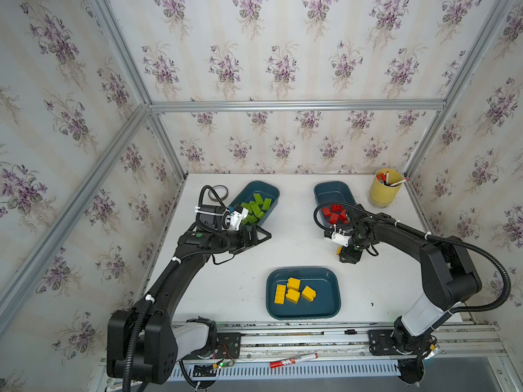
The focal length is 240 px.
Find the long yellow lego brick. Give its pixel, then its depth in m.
(280, 290), 0.847 m
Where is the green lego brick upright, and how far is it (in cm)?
(265, 205), 109.5 cm
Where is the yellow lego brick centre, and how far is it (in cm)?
(293, 283), 85.1 cm
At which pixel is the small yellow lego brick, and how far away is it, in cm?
(293, 295), 82.2 cm
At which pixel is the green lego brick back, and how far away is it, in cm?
(257, 197), 112.2 cm
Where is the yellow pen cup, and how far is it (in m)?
(380, 194), 1.025 m
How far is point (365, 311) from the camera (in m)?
0.807
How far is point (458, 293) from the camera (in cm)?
47.0
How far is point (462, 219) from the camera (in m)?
0.938
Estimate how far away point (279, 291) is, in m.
0.844
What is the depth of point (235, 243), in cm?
70.0
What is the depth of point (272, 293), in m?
0.843
